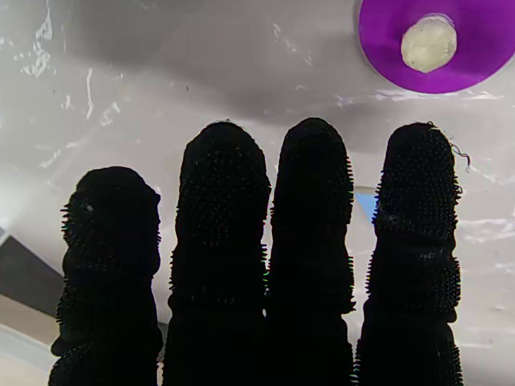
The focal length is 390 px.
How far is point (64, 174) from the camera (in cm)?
25.4
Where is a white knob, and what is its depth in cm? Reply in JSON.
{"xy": [429, 38], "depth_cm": 9.8}
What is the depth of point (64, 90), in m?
0.182
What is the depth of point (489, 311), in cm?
21.9
